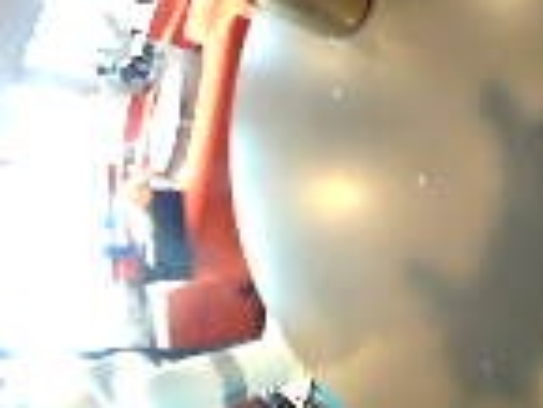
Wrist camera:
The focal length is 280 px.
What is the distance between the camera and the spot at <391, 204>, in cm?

27.2 cm

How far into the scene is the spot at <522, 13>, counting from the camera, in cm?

13.9 cm

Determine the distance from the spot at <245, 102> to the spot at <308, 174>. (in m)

0.234 m

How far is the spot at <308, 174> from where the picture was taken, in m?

0.378 m

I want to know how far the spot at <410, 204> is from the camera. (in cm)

25.3 cm

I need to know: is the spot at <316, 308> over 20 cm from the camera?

yep

